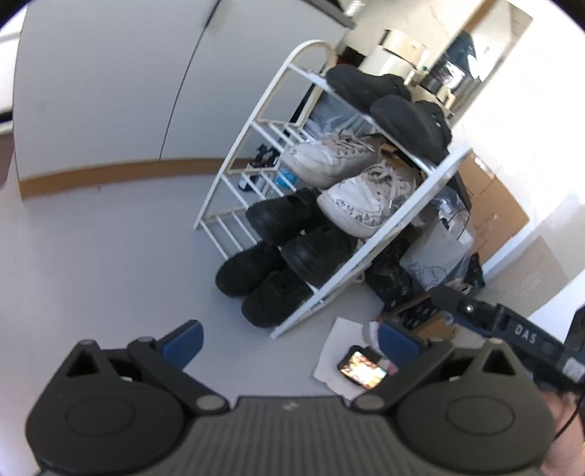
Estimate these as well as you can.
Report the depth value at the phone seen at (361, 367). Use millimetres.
Roughly 750 millimetres
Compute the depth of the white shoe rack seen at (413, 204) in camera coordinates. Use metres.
Roughly 0.442 metres
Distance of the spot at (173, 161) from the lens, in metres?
Roughly 0.832 metres
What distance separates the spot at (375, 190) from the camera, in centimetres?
Roughly 46.4 centimetres
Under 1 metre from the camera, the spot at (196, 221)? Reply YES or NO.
YES
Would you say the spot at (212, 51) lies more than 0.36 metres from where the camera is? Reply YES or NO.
YES
